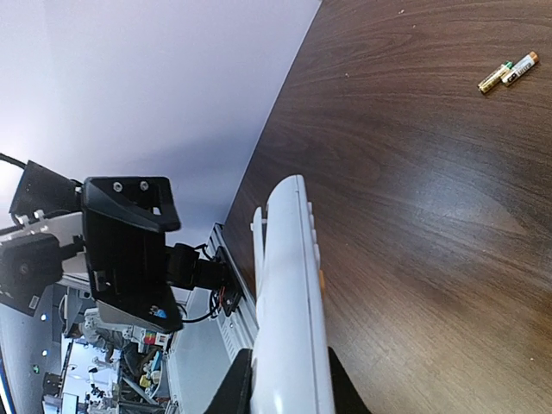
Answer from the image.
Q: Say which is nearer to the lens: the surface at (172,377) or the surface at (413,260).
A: surface at (413,260)
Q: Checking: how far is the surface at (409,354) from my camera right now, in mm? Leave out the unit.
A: 216
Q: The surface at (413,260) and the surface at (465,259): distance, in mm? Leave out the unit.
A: 54
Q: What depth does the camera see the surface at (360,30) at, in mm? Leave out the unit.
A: 442
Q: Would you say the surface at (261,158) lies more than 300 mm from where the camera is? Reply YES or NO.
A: YES
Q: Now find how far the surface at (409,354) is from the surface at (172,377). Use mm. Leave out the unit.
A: 866
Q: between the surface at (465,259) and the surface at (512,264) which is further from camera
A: surface at (465,259)
